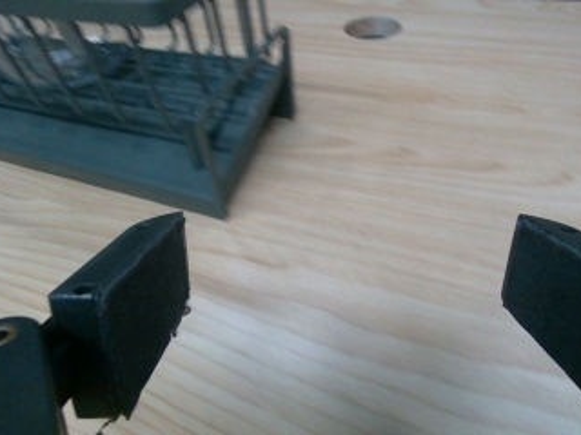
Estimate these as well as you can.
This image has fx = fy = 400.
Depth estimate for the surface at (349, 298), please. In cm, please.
16.5 centimetres

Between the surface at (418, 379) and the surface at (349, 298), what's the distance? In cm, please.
4.1 centimetres

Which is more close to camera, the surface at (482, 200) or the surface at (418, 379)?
The surface at (418, 379)

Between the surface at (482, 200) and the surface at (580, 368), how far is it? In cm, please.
13.4 centimetres

